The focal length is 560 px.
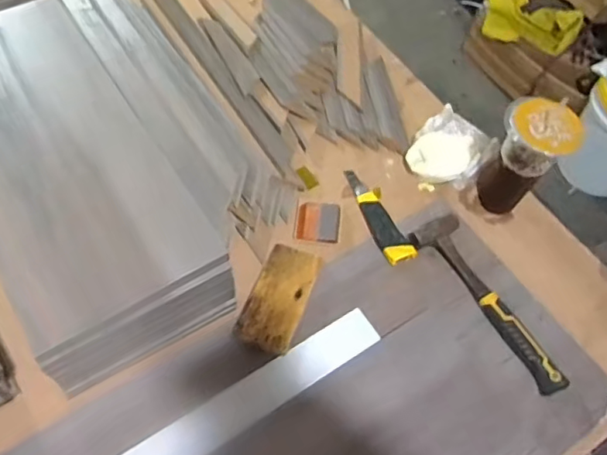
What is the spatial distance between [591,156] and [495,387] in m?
1.437

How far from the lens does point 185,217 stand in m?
0.672

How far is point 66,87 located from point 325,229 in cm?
41.3

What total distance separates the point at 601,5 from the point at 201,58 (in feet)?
5.169

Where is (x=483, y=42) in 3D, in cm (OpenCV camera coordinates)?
(65.9, -67.6, 203.6)

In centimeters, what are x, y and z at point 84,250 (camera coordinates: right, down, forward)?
(-25.4, 2.7, 64.5)

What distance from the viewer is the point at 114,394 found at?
703mm

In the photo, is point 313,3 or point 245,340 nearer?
point 245,340

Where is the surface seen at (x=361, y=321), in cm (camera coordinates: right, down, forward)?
(7.7, 12.4, 73.4)

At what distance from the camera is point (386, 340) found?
72.6 centimetres

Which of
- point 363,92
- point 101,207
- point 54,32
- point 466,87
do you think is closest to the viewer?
point 101,207

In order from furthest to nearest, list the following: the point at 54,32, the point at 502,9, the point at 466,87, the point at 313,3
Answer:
1. the point at 466,87
2. the point at 502,9
3. the point at 313,3
4. the point at 54,32

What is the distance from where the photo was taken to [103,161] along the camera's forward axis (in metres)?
0.708

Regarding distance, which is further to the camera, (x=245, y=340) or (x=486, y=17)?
(x=486, y=17)

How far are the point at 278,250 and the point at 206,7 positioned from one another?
0.526 metres

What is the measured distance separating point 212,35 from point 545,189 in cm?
147.8

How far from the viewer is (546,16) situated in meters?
1.974

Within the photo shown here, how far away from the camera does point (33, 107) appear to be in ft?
2.450

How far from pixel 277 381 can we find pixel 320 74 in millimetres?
516

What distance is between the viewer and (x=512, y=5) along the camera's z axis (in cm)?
191.8

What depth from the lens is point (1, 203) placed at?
66.7 cm

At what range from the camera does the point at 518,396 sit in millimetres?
705

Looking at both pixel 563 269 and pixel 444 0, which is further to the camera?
pixel 444 0
